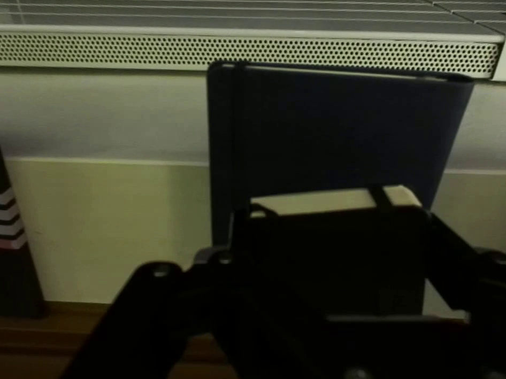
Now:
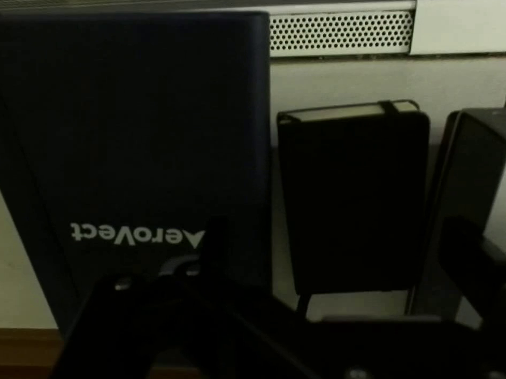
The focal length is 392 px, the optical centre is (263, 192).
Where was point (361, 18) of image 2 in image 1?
[450, 47]
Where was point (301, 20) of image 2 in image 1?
[403, 45]
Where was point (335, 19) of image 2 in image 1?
[427, 46]
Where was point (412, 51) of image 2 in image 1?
[494, 78]
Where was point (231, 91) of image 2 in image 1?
[431, 135]
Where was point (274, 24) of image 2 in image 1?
[378, 47]
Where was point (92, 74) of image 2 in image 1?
[325, 116]
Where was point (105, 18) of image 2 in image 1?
[350, 77]
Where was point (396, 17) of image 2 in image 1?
[484, 48]
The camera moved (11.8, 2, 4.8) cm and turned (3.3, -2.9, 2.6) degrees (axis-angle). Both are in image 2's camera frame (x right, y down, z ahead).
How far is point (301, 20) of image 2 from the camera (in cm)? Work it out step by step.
In image 1: (403, 45)
Lens distortion: small
Without the rotation = (403, 45) rotated by (-3.3, 2.9, -2.6) degrees = (416, 61)
Disparity in x = 416 - 301 = 115 px
Pixels from centre = 416 - 263 = 153 px
Depth = (focal length * move right - pixels from centre * move ahead) / disparity = (392 * 11.8 - 153 * 4.8) / 115 = (4625.6 - 734.4) / 115 = 3891.2 / 115 = 33.8 cm
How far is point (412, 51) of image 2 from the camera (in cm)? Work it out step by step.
In image 1: (494, 78)
Lens distortion: small
Without the rotation = (494, 78) rotated by (-3.3, 2.9, -2.6) degrees = (513, 88)
Disparity in x = 513 - 412 = 101 px
Pixels from centre = 513 - 263 = 250 px
Depth = (focal length * move right - pixels from centre * move ahead) / disparity = (392 * 11.8 - 250 * 4.8) / 101 = (4625.6 - 1200) / 101 = 3425.6 / 101 = 33.9 cm
